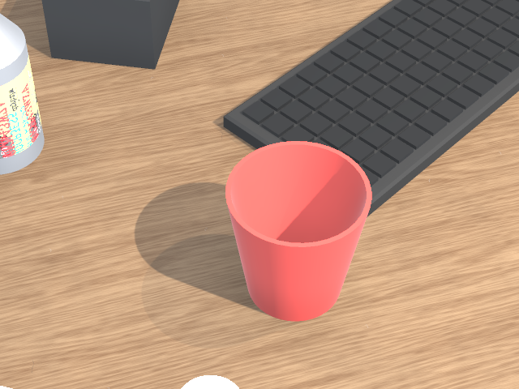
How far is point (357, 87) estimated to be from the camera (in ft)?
2.561

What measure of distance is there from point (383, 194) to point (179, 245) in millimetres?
139

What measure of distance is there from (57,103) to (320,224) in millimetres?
237

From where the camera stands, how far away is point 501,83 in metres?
0.789

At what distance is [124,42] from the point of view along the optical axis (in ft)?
2.635

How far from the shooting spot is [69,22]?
798 mm

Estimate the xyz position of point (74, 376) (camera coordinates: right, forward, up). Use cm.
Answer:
(-10.8, 62.8, -10.6)

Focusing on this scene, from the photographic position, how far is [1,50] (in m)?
0.680

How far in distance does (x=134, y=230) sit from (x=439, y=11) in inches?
12.21

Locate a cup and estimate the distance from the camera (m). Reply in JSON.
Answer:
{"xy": [297, 211], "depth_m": 0.674}

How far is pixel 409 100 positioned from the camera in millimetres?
771

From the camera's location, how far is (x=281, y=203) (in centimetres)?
66.8

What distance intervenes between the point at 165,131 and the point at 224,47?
10.4 cm

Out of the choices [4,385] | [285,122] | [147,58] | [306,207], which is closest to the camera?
[4,385]

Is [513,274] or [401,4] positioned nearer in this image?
[513,274]

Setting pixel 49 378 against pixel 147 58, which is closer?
pixel 49 378

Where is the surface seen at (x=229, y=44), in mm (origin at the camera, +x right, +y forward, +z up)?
(-24, 840, 116)

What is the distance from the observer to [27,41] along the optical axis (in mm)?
840
